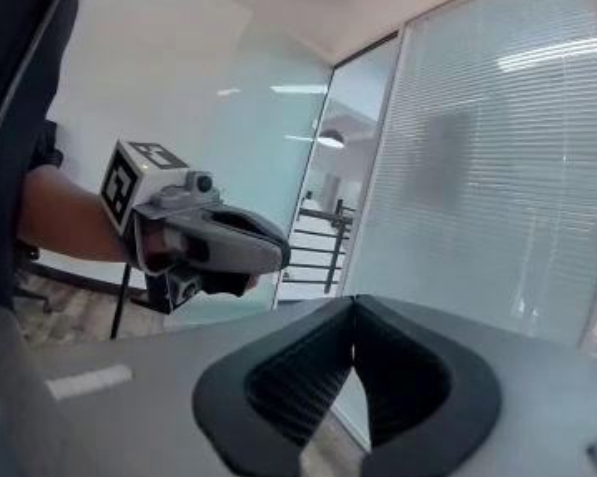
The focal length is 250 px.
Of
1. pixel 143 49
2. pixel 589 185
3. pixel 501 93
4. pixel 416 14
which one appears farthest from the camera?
pixel 143 49

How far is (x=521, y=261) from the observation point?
56.7 cm

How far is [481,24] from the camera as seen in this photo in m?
0.62

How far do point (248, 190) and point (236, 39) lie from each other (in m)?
1.07

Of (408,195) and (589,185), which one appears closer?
(589,185)

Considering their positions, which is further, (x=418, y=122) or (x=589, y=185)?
(x=418, y=122)

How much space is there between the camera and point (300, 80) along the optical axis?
1.67 metres

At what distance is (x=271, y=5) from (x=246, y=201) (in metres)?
1.52

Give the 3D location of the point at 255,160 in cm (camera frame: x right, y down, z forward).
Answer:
(-31.3, -52.9, 171.7)

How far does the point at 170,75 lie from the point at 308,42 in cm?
107.2

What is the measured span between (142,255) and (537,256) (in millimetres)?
851

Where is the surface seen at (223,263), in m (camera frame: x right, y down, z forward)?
(-0.059, 0.020, 0.205)

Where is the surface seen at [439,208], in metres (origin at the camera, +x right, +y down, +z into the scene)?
(0.516, -0.093, 0.831)

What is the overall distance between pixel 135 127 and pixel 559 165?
2.02 m

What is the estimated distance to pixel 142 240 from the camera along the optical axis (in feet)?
0.71

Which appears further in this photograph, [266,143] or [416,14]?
[266,143]

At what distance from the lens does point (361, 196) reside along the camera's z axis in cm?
120.6

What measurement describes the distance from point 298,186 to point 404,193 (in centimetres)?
104.0

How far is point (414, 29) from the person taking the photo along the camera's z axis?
95.8cm

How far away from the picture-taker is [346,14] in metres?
1.60

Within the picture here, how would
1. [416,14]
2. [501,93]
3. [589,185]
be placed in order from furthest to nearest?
[416,14] > [501,93] > [589,185]

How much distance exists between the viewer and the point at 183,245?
21.2 centimetres

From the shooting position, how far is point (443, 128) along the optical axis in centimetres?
82.2
